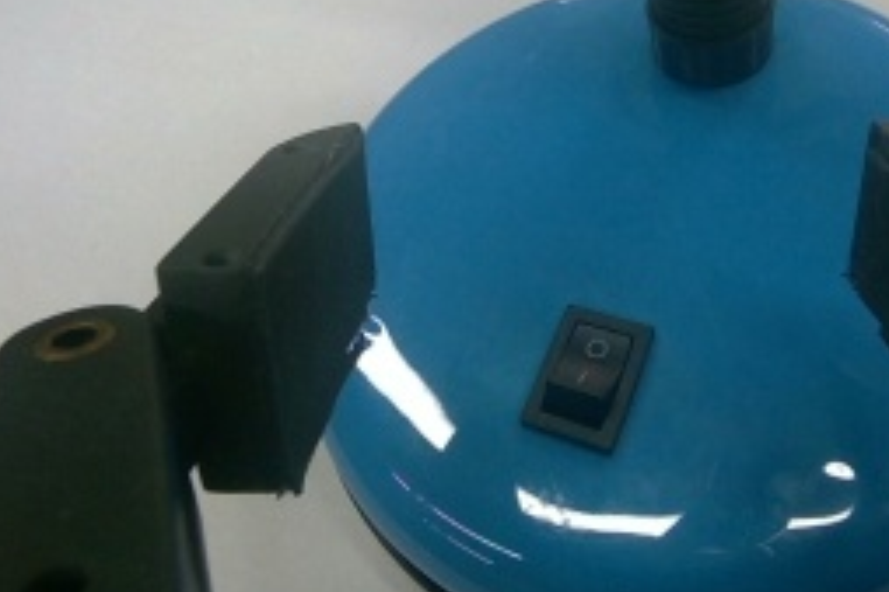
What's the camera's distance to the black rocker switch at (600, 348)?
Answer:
~0.119 m.
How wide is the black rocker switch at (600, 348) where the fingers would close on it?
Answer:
~0.014 m.
